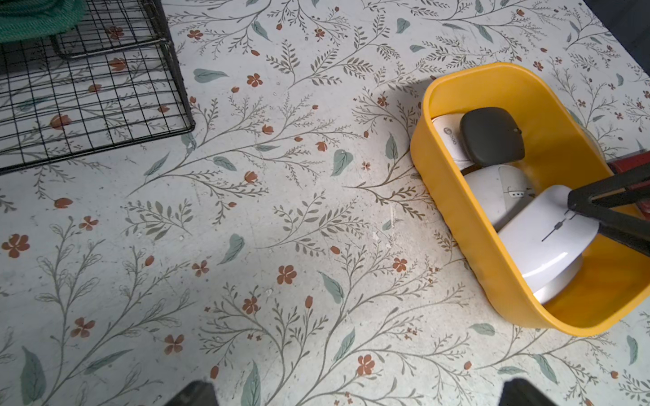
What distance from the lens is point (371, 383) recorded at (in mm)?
232

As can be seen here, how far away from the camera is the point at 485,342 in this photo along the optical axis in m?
0.26

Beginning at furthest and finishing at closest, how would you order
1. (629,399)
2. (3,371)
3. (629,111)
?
(629,111), (629,399), (3,371)

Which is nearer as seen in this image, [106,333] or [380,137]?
[106,333]

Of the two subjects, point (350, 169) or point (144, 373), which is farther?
point (350, 169)

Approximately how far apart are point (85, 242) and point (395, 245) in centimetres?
25.4

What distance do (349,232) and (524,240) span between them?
0.16 m

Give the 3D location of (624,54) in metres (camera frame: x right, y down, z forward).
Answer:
(0.501, -0.232, 0.470)

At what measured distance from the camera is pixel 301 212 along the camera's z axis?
28.5cm

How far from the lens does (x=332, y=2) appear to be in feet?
1.33

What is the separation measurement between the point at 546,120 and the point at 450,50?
0.529ft

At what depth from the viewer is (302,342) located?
0.24 m

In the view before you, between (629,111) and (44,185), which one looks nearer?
(44,185)

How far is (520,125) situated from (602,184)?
5.69 inches

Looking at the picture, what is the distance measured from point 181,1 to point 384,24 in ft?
0.79

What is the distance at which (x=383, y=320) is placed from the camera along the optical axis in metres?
0.25

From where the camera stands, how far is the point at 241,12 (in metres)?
0.38

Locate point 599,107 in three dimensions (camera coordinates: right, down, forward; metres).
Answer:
(0.399, -0.130, 0.408)

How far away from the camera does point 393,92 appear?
14.22 inches

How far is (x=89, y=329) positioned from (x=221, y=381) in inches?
3.94

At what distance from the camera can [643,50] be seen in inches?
20.17

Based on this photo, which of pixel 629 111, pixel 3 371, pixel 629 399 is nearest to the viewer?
pixel 3 371

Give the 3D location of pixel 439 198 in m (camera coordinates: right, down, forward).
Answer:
(0.113, -0.003, 0.287)
